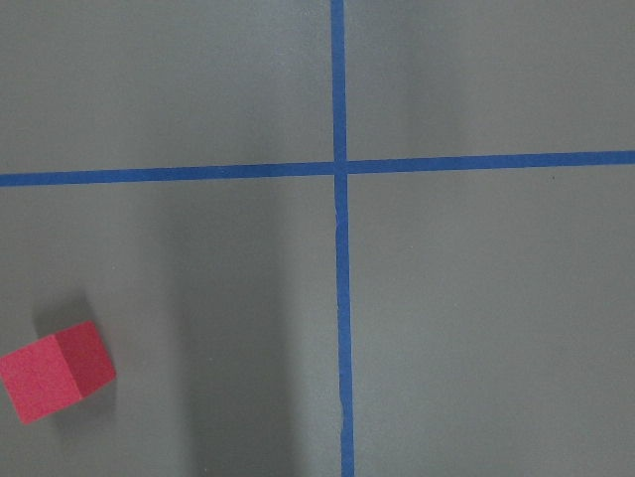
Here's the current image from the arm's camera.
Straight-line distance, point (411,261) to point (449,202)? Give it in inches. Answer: ~2 inches
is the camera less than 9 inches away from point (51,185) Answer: No
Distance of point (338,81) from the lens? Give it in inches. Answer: It's 14 inches away.
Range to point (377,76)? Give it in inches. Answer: Approximately 14 inches.
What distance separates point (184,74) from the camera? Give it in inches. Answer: I'd estimate 14 inches.
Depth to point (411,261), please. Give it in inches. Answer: Roughly 14 inches.
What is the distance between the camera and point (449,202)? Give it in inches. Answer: I'd estimate 14 inches.
